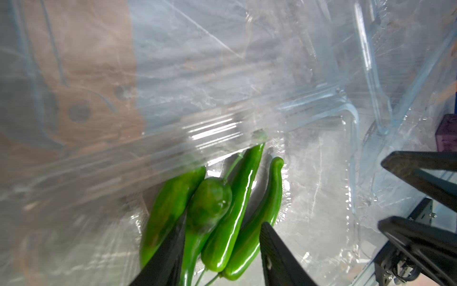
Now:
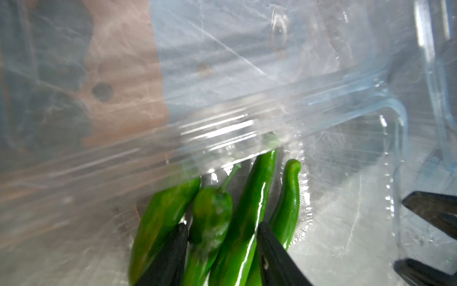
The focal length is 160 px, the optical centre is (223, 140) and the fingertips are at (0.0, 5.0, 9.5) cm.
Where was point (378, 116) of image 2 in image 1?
[339, 117]
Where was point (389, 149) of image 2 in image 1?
[347, 141]
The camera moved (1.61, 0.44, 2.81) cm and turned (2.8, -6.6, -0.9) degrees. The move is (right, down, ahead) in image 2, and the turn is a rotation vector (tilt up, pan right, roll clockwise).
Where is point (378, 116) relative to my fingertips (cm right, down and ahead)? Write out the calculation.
In image 1: (339, 117)
Lens distortion: small
With the camera's turn undone = (339, 117) rotated by (-2.8, 6.6, 0.9) degrees = (369, 125)
Parallax in x = 369 - 378 = -9 px, too small to triangulate
Depth by eye: about 15.6 cm
Right of the camera = (x - centre x) * depth / focal length = (378 - 223) * 15.6 / 160 = 15.1 cm
Down from the camera = (y - centre y) * depth / focal length = (116 - 140) * 15.6 / 160 = -2.3 cm
From the fingertips = (right, down, depth) - fingertips = (15.1, -2.3, 15.6) - (0.0, 5.0, 9.5) = (15.1, -7.3, 6.1) cm
Between the fingers? no
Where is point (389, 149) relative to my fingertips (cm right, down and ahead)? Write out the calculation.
In image 1: (347, 141)
Lens distortion: small
With the camera's turn undone = (347, 141) rotated by (-2.8, 6.6, 0.9) degrees = (380, 152)
Parallax in x = 380 - 389 = -9 px, too small to triangulate
Depth by eye: about 16.7 cm
Right of the camera = (x - centre x) * depth / focal length = (389 - 223) * 16.7 / 160 = 17.3 cm
Down from the camera = (y - centre y) * depth / focal length = (149 - 140) * 16.7 / 160 = 0.9 cm
From the fingertips = (right, down, depth) - fingertips = (17.3, 0.9, 16.7) - (0.0, 5.0, 9.5) = (17.3, -4.1, 7.2) cm
Between the fingers? no
